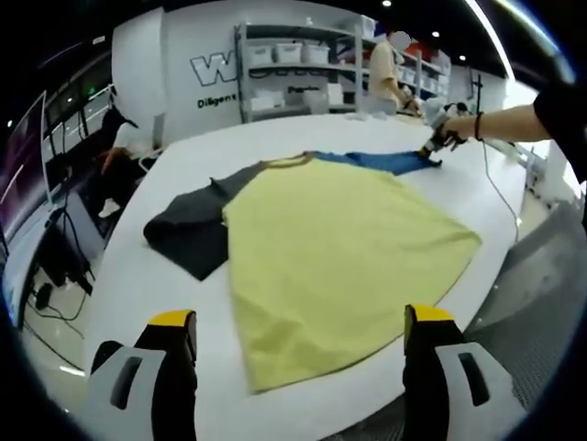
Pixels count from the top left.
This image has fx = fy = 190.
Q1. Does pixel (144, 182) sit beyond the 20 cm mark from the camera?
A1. Yes.

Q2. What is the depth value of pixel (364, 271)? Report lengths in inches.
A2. The depth is 8.1 in.

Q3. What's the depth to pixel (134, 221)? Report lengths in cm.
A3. 30.6 cm or so.

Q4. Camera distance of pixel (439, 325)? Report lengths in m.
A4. The depth is 0.066 m.

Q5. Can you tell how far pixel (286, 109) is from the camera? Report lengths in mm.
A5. Pixel (286, 109) sits about 1989 mm away.

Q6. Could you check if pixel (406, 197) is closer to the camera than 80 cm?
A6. Yes.

